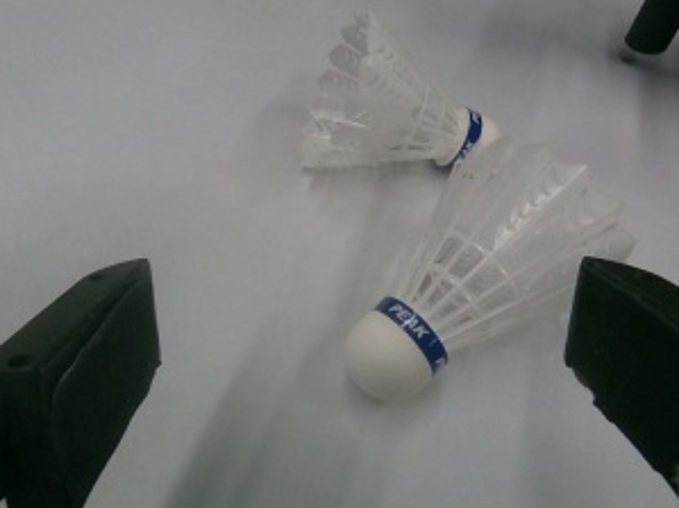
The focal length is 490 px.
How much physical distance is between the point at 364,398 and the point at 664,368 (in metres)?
0.090

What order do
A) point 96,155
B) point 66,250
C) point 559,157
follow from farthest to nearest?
1. point 559,157
2. point 96,155
3. point 66,250

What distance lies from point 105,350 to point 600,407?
3.24 inches

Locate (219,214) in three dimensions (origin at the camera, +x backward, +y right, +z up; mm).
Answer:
(-184, -46, 15)

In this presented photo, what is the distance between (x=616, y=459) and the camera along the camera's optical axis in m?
0.151

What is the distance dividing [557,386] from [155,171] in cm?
16.6

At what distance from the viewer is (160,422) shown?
0.134 m

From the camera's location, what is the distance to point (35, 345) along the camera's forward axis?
0.205 feet

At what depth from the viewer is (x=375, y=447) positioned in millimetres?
141

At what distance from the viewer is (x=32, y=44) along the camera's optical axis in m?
0.231

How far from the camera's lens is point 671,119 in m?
0.276

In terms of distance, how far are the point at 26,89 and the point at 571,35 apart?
315 millimetres

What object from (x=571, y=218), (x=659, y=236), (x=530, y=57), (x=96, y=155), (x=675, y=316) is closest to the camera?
(x=675, y=316)

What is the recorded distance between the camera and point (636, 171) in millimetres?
243

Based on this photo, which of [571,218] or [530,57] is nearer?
[571,218]

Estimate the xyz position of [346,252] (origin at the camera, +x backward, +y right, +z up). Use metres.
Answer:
(-0.183, 0.002, 0.000)

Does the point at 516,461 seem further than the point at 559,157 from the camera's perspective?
No

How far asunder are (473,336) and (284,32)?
210 mm

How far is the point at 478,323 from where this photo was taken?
0.141m

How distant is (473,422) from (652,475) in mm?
54

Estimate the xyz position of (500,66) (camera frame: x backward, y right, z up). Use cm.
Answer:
(-28.5, 9.2, 10.7)

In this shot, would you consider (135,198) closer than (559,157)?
Yes

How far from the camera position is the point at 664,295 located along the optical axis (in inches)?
3.13
